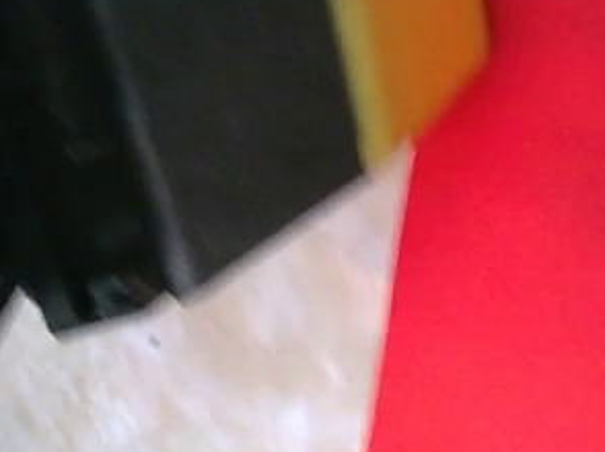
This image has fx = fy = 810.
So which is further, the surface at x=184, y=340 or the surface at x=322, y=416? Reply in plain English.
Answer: Out of the surface at x=184, y=340 and the surface at x=322, y=416, the one further from the camera is the surface at x=184, y=340.
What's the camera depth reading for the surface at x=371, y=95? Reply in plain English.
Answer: The depth of the surface at x=371, y=95 is 11.7 cm.
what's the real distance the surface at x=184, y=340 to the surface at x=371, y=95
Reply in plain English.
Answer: Measured in 3D, the distance from the surface at x=184, y=340 to the surface at x=371, y=95 is 14.1 cm.
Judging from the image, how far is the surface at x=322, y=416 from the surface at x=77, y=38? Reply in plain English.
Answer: Measured in 3D, the distance from the surface at x=322, y=416 to the surface at x=77, y=38 is 11.9 cm.
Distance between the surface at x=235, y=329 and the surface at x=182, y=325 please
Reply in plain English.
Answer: The direct distance between the surface at x=235, y=329 and the surface at x=182, y=325 works out to 2.7 cm.
